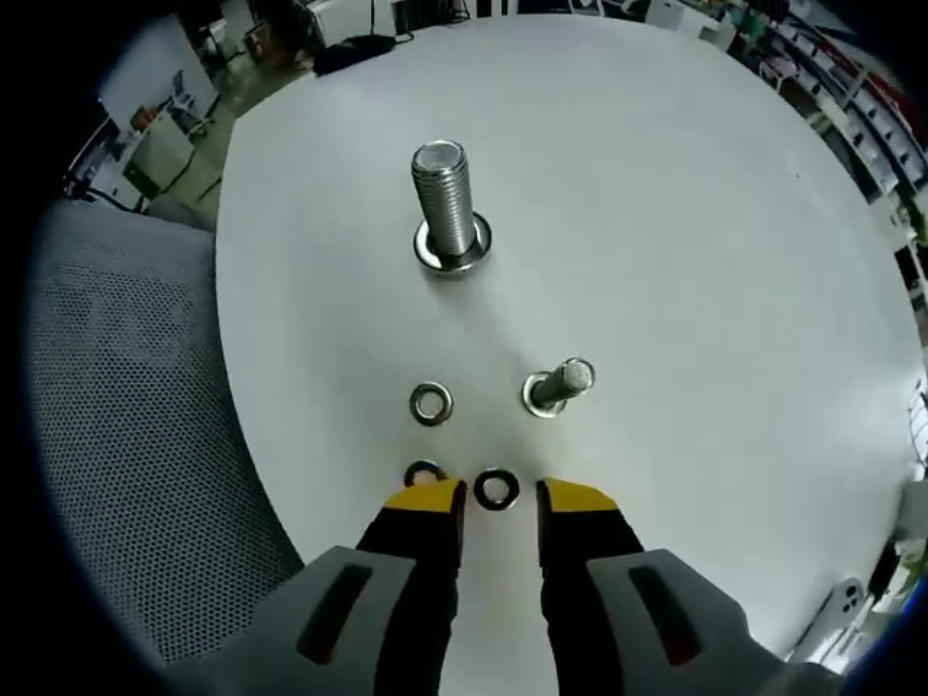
Operator: Taking the dark washer at column 496, row 489 as the starting point, is the big threaded stud at column 445, row 202 up or down in the frame? Return JSON.
Robot: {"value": "up"}
Operator: Does the silver washer at column 431, row 403 have a width larger than 0.03 m? Return JSON.
Robot: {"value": false}
Operator: If someone slid the big threaded stud at column 445, row 202 over to the silver washer at column 431, row 403, would it travel up or down in the frame? Return JSON.
Robot: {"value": "down"}
